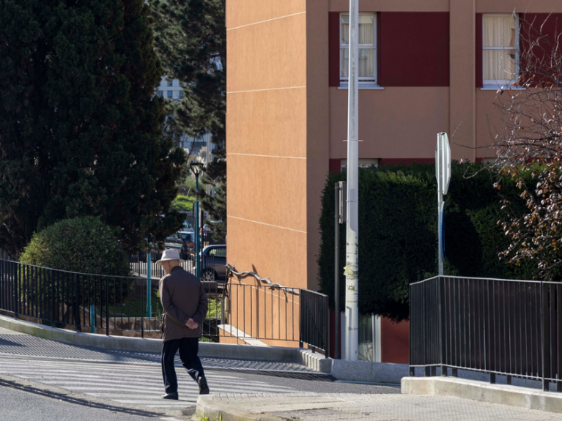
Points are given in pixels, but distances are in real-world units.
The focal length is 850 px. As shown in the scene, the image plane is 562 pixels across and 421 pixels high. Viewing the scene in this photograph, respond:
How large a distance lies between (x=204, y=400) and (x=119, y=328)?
26.9 ft

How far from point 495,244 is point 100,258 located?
784cm

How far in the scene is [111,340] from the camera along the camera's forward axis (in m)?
14.2

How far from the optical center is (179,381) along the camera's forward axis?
10.5m

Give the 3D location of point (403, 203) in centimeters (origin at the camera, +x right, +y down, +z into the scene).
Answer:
(207, -11, 1452)

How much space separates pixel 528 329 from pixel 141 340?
23.0 ft

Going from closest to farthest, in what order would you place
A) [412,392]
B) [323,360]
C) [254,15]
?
[412,392] < [323,360] < [254,15]

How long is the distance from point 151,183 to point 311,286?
5542 millimetres

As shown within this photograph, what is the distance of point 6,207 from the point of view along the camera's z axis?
764 inches

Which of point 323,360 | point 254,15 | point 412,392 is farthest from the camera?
point 254,15

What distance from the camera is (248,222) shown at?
2102cm

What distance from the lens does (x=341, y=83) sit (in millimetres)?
17512

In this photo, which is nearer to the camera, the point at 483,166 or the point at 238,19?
the point at 483,166

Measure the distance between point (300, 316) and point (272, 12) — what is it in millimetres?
7698

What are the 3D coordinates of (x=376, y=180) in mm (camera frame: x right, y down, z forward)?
(1627, -514, 14654)

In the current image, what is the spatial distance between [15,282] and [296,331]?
582 cm

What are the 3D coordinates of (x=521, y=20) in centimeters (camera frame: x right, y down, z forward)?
(498, -394, 1795)

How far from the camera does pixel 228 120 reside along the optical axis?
22.1 metres

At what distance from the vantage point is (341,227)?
15124 millimetres

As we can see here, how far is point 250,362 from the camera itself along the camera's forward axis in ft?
44.4

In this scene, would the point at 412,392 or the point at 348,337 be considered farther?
the point at 348,337

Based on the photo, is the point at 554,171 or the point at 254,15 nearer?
the point at 554,171

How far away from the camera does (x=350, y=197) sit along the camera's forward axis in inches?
513
